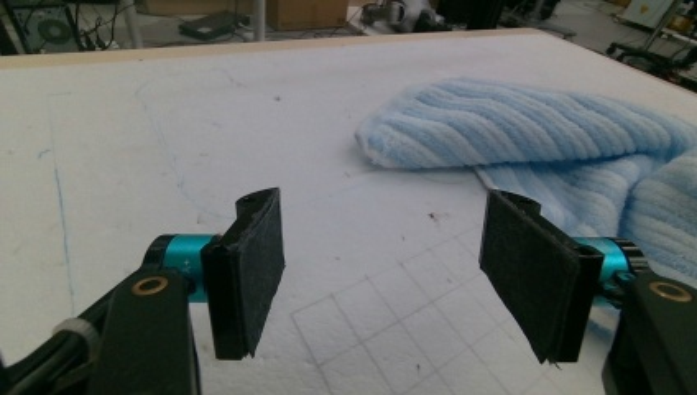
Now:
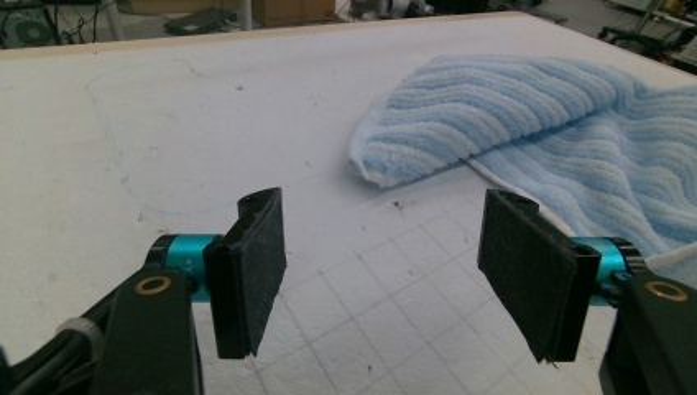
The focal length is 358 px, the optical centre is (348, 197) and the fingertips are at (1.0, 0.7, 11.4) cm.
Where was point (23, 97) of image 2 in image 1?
[79, 102]
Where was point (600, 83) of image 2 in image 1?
[616, 107]
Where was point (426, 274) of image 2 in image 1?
[462, 282]
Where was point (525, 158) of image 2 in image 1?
[539, 185]
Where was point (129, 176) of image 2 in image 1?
[184, 181]
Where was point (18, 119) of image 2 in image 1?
[78, 123]
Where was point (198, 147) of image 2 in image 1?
[244, 155]
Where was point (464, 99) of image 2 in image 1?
[479, 111]
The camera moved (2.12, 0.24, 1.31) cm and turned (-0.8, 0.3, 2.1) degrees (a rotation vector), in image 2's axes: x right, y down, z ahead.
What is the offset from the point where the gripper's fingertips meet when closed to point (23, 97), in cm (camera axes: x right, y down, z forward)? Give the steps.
Same point in image 1: (79, 102)
Lens distortion: small
Corrected for the turn = (79, 102) rotated by (0.8, -0.3, -2.1) degrees = (72, 106)
Disparity in x = 72 − 23 = 49 px
Pixels from centre = 72 − 348 = -276 px
Depth = (focal length × move right − pixels from centre × move ahead) ÷ disparity = (358 × 2.12 − (-276) × 1.31) ÷ 49 = (758.96 − (-361.56)) ÷ 49 = 1120.52 ÷ 49 = 22.9 cm
Right of the camera ≈ -21.0 cm
Down from the camera ≈ -6.4 cm
From the fingertips = (right, down, depth) − fingertips = (-21.0, -6.4, 22.9) − (1.0, 0.7, 11.4) = (-22.0, -7.1, 11.5) cm
Between the fingers? no
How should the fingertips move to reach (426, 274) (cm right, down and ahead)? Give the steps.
Same point in image 1: (462, 282)
Lens distortion: small
Corrected for the turn = (462, 282) rotated by (0.8, -0.3, -2.1) degrees = (463, 272)
Disparity in x = 463 − 426 = 37 px
Pixels from centre = 463 − 348 = 115 px
Depth = (focal length × move right − pixels from centre × move ahead) ÷ disparity = (358 × 2.12 − 115 × 1.31) ÷ 37 = (758.96 − 150.65) ÷ 37 = 608.31 ÷ 37 = 16.4 cm
Right of the camera = (x − centre x) × depth ÷ focal length = (426 − 348) × 16.4 ÷ 358 = 3.6 cm
Down from the camera = (y − centre y) × depth ÷ focal length = (274 − 197) × 16.4 ÷ 358 = 3.5 cm
From the fingertips = (right, down, depth) − fingertips = (3.6, 3.5, 16.4) − (1.0, 0.7, 11.4) = (2.6, 2.8, 5.0) cm
Between the fingers? no
